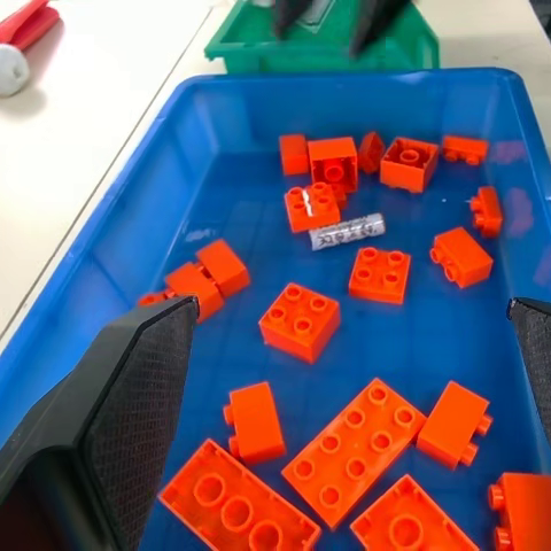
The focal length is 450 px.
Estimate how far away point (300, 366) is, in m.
0.22
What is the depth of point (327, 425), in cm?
20.0
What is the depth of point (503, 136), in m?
0.27
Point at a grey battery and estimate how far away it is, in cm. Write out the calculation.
Position in the image: (366, 226)
Edges: (311, 240), (384, 222)
Apparent span = sqrt((384 - 311)^2 + (240 - 222)^2) = 75 px
Actual span: about 4.3 cm
Distance from the camera = focal length * actual span / apparent span = 450 * 4.3 / 75 = 25.8 cm
